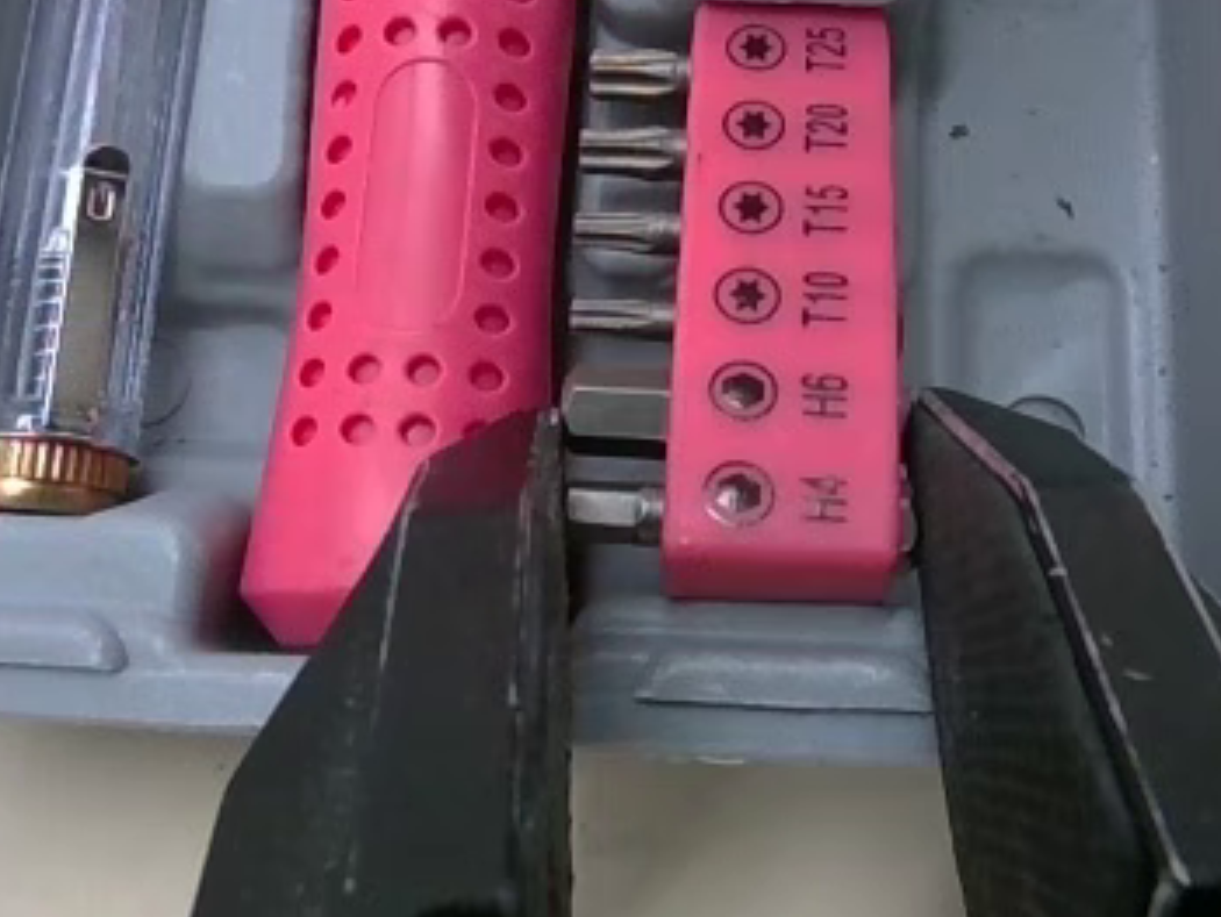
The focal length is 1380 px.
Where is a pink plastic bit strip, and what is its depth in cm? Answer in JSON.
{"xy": [783, 482], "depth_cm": 9.4}
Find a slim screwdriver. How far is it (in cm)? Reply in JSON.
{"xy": [78, 238], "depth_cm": 10.8}
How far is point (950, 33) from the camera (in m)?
0.118
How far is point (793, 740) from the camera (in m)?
0.093
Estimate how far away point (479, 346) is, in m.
0.102
